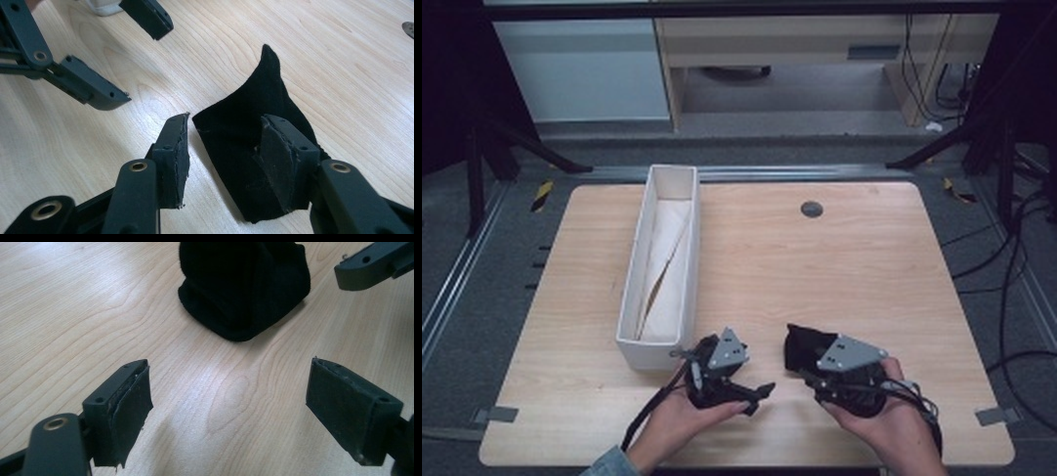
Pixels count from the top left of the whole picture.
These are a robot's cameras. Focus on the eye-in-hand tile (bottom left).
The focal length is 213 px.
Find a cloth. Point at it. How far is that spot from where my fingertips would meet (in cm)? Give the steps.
Where the fingertips would meet: at (225, 373), depth: about 11.4 cm
Cloth: at (243, 289), depth: about 14.9 cm
Forward = object depth - fingertip depth = 14.9 - 11.4 = 3.5 cm
Right of the fingertips: about 1.6 cm
Down from the fingertips: about -5.7 cm
Distance = sqrt(forward^2 + right^2 + down^2) = sqrt(3.5^2 + 1.6^2 + (-5.7)^2) = 6.9 cm
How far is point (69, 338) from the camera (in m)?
0.157
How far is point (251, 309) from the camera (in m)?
0.150
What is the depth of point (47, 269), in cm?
20.0
